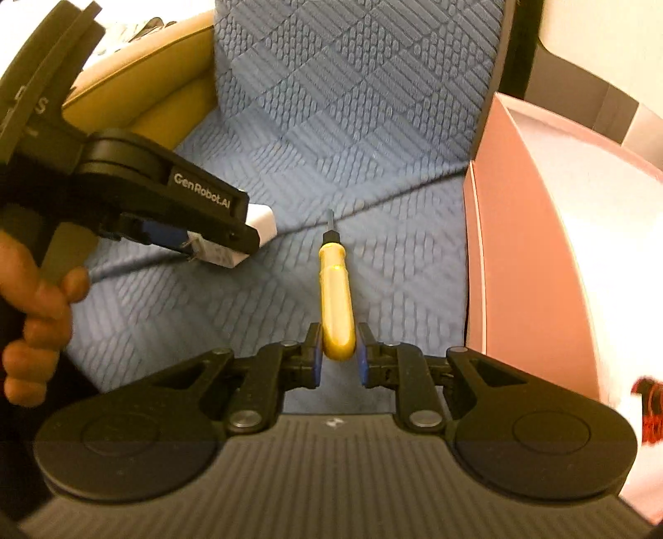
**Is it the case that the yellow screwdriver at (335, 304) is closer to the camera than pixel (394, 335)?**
yes

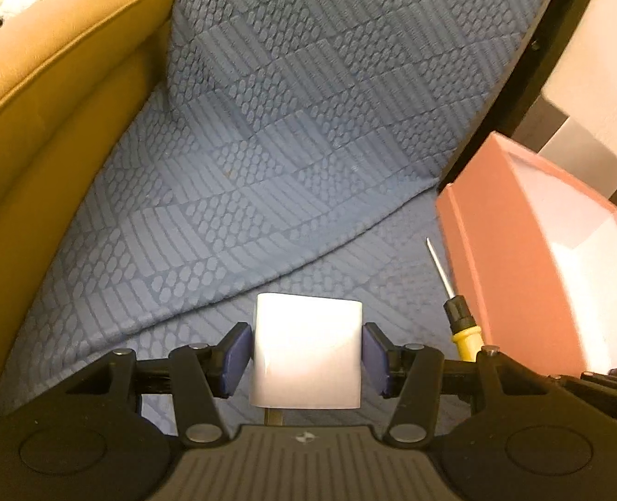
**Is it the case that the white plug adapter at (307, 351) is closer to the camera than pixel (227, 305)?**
yes

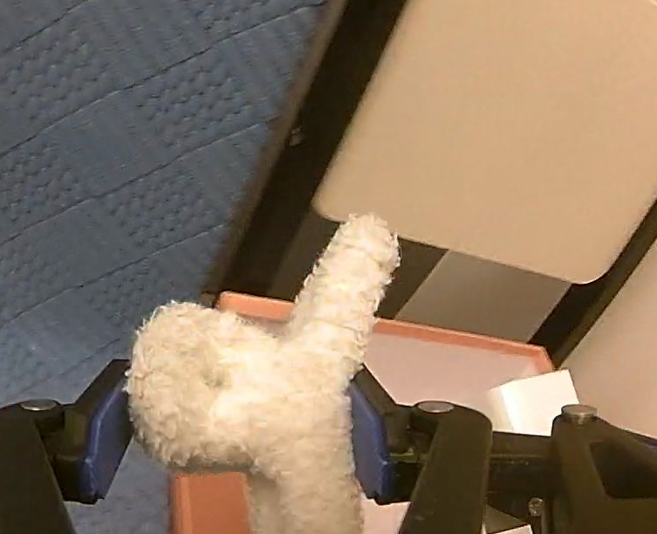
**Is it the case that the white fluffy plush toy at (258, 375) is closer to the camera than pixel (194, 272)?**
yes

